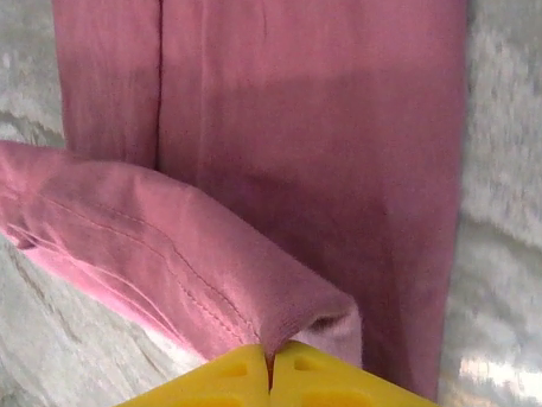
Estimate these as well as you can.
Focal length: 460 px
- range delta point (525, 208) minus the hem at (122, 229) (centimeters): -2.2
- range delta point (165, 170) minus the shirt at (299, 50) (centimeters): 6.2
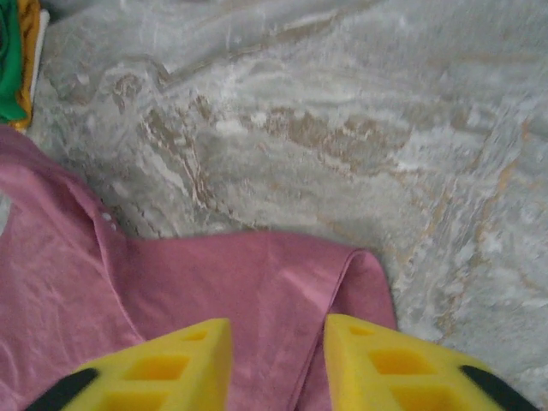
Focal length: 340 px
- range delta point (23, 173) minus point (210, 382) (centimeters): 26.0
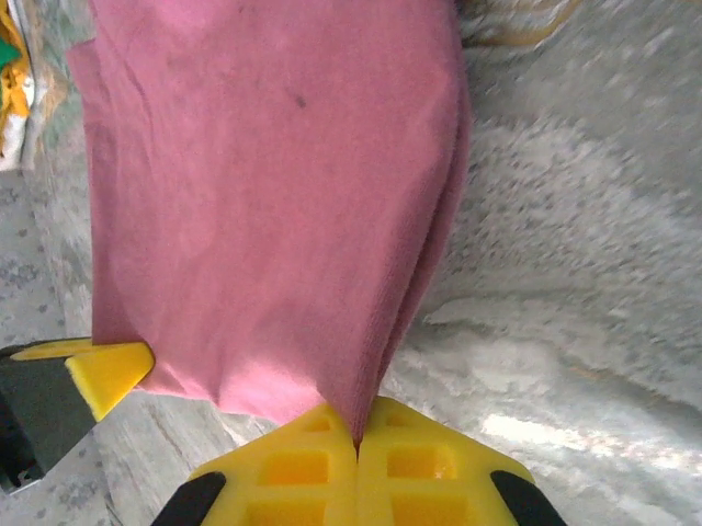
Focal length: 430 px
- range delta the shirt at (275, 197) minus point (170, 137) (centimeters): -4.4
